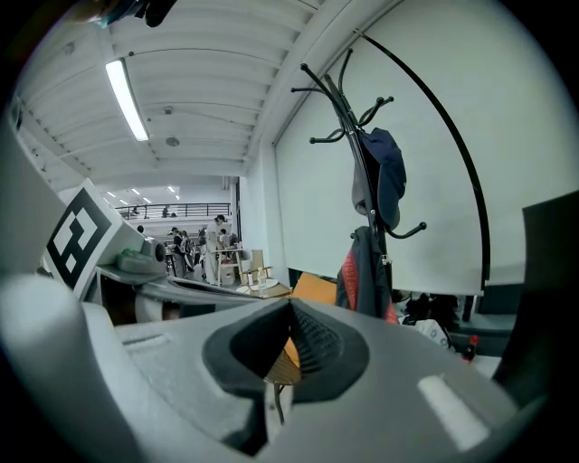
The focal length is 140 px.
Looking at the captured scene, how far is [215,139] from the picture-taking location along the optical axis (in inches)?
76.70

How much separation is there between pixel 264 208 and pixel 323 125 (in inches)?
45.93

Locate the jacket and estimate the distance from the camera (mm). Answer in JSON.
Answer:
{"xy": [367, 280], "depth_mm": 198}

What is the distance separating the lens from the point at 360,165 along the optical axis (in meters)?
0.328

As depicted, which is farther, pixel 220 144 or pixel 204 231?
pixel 204 231

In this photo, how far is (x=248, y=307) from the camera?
0.280 feet

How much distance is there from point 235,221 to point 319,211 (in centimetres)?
321.8

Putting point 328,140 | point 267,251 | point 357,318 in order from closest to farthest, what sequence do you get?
point 357,318 < point 328,140 < point 267,251

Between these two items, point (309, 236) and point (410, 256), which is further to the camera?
point (309, 236)

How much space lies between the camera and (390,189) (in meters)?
0.253

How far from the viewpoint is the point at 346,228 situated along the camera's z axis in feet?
2.806

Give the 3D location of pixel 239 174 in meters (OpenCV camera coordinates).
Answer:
(-1.132, -1.215, 2.767)

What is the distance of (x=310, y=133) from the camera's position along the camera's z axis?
1140 millimetres

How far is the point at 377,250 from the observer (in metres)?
0.208

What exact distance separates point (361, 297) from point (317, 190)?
1.027 metres

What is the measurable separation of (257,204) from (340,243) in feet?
4.988

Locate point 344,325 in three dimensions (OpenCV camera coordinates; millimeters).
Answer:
(30, 54, 65)

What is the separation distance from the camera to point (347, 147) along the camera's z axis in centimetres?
79.2
